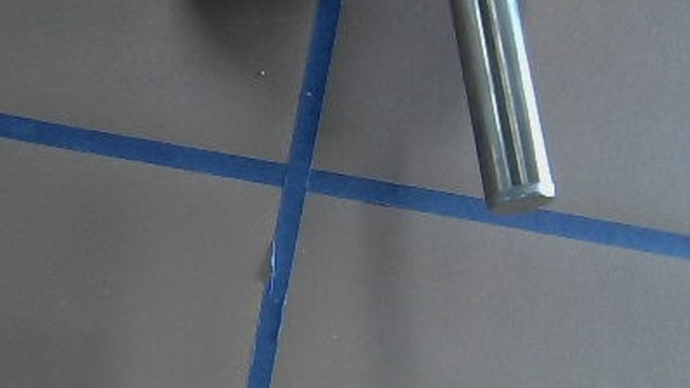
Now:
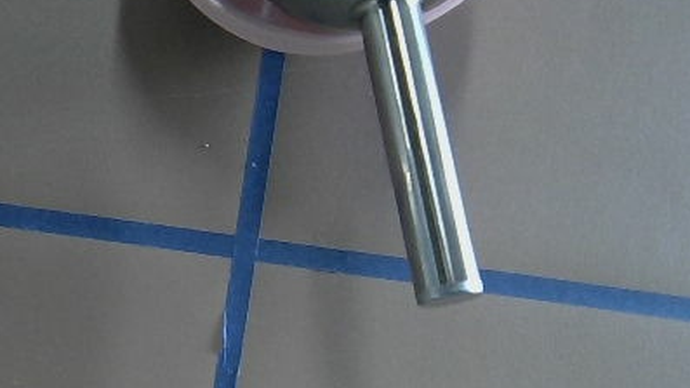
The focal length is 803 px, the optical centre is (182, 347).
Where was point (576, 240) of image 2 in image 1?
[626, 183]
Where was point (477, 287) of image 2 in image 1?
[549, 191]
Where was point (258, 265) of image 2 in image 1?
[308, 195]
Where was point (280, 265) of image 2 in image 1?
[331, 196]
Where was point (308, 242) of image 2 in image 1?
[359, 174]
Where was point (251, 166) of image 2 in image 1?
[305, 95]
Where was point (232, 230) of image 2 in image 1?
[284, 159]
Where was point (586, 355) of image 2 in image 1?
[632, 298]
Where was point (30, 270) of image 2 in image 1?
[81, 191]
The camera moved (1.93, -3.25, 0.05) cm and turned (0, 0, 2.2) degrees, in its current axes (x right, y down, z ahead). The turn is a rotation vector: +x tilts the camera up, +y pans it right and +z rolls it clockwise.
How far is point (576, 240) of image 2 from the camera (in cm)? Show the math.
Same point in image 1: (626, 183)
Lens distortion: small
Without the rotation = (626, 183) rotated by (0, 0, -2.2) degrees = (619, 166)
Parallax in y = 166 - 240 = -74 px
Pixels from centre = 166 - 347 = -181 px
Depth = (focal length · move down - pixels from centre · move ahead) / parallax = (803 · (-3.25) - (-181) · 0.05) / (-74) = (-2609.75 - (-9.05)) / (-74) = -2600.7 / (-74) = 35.1 cm
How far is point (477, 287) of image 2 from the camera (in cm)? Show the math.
Same point in image 1: (549, 191)
Lens distortion: small
Without the rotation = (549, 191) rotated by (0, 0, -2.2) degrees = (543, 177)
Parallax in y = 177 - 287 = -110 px
Pixels from centre = 177 - 347 = -170 px
Depth = (focal length · move down - pixels from centre · move ahead) / parallax = (803 · (-3.25) - (-170) · 0.05) / (-110) = (-2609.75 - (-8.5)) / (-110) = -2601.25 / (-110) = 23.6 cm
